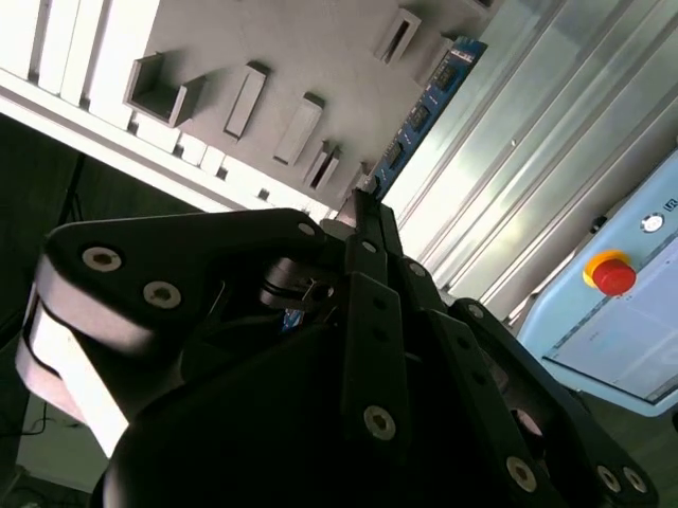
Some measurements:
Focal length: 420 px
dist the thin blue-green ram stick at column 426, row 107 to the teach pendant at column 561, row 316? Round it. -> around 0.29m
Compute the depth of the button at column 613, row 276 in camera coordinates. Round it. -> around 0.33m
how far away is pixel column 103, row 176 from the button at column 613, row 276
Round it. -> around 1.30m
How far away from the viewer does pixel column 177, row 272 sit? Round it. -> around 0.08m
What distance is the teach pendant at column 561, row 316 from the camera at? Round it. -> around 0.38m
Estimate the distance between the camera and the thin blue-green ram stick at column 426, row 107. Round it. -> around 0.16m
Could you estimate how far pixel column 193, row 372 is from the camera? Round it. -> around 0.08m
